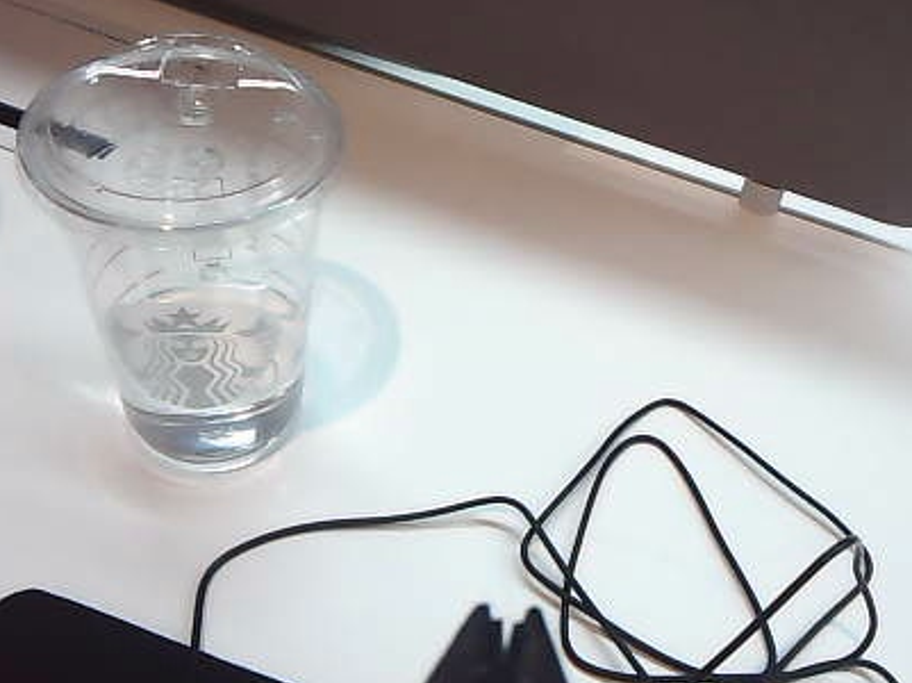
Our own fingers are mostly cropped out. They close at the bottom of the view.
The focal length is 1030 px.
Query: Is the separation between the cup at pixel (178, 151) and the tool tip below 21 centimetres? Return JSON.
Result: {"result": false}
